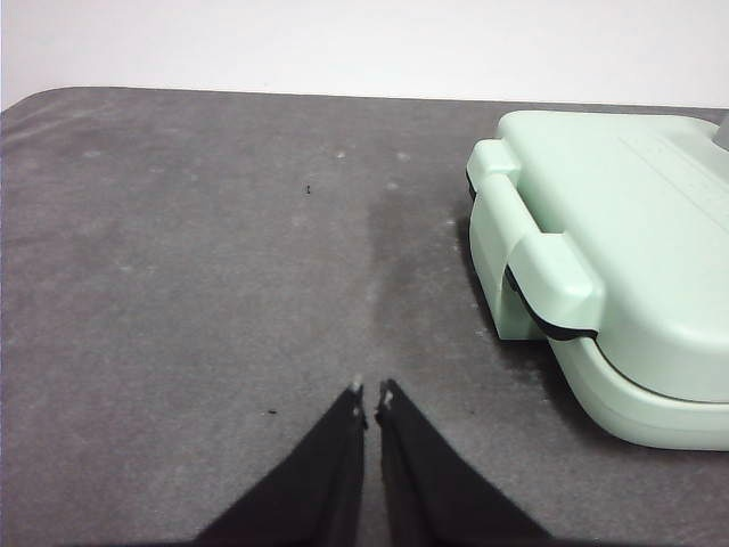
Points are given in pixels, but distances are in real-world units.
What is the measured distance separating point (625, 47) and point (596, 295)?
1.932 ft

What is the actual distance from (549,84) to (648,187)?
0.466 meters

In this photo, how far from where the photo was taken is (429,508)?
7.2 centimetres

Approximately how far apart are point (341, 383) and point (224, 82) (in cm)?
52.0

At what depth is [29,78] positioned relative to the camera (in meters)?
0.640

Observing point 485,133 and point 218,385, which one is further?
point 485,133

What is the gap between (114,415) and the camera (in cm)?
25.0

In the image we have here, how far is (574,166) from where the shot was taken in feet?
0.988

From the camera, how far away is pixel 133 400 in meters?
0.258

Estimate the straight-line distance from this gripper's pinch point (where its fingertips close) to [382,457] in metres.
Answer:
0.129

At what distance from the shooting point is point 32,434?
0.785ft

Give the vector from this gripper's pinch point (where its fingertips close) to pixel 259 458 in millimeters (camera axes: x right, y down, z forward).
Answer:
(-53, 54, 112)

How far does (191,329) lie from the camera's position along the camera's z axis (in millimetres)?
301

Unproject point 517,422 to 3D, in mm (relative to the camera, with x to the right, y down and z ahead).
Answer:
(72, 74, 259)

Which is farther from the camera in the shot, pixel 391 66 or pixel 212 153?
pixel 391 66

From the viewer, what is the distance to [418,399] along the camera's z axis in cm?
26.8

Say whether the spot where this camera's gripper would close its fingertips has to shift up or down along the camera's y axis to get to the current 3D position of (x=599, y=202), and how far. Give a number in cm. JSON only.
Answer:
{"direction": "up", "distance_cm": 6.6}

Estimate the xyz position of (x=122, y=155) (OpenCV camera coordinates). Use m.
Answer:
(-0.235, -0.111, 0.489)

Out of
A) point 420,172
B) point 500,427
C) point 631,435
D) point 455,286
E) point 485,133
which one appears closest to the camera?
point 631,435

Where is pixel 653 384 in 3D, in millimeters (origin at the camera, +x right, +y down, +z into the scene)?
(109, 43, 202)

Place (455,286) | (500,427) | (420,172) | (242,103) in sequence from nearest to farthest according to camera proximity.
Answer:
(500,427), (455,286), (420,172), (242,103)

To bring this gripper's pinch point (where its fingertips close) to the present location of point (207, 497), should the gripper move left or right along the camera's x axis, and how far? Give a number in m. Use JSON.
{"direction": "left", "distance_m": 0.071}

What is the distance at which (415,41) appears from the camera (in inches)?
25.56

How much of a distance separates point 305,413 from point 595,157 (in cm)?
22.5

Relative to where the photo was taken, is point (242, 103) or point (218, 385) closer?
point (218, 385)

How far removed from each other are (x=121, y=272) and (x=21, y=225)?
0.108m

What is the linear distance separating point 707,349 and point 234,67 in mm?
620
